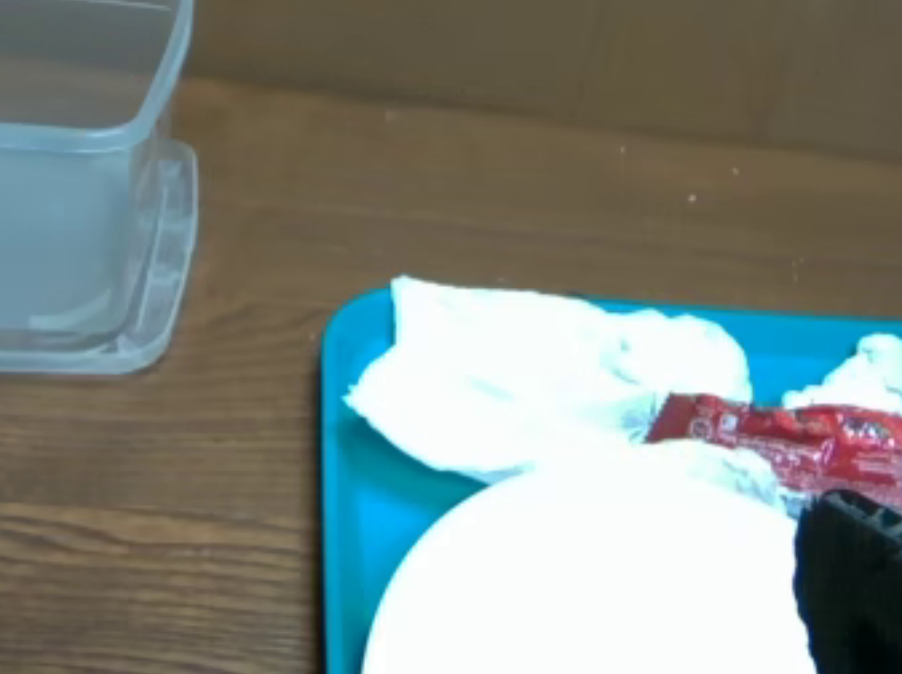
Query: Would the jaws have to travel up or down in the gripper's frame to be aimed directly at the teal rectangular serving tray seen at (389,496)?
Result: It's down in the gripper's frame.
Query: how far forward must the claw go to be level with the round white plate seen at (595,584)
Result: 5.0 inches or so.
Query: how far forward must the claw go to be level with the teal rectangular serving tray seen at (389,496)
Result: 6.3 inches or so.
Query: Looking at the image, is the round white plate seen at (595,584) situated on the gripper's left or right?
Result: Right, no doubt.
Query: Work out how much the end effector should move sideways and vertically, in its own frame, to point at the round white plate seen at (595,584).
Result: It's 2.6 inches right and 6.1 inches down.
